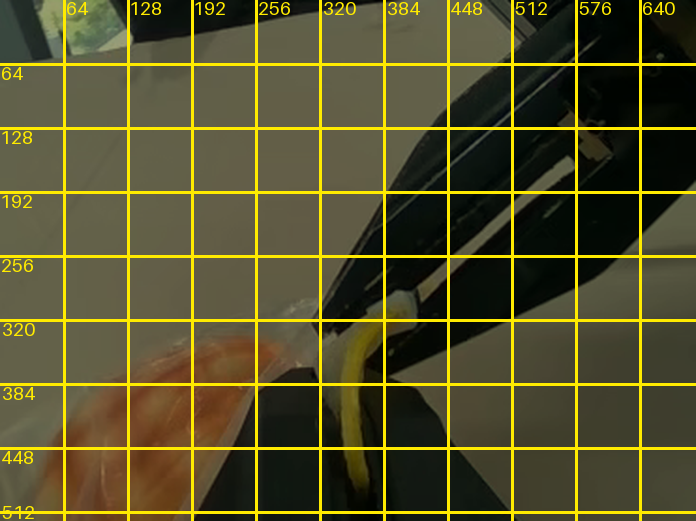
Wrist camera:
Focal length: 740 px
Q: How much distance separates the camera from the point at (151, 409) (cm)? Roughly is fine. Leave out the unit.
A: 19
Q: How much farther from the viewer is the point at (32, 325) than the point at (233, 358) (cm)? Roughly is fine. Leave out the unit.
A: 10
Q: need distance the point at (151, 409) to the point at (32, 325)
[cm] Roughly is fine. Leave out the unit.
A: 13
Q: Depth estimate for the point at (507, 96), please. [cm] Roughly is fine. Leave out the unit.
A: 13
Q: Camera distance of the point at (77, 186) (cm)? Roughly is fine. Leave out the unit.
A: 39
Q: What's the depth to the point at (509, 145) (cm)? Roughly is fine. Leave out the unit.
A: 12
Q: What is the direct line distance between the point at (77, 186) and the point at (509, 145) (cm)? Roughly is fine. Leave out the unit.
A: 32
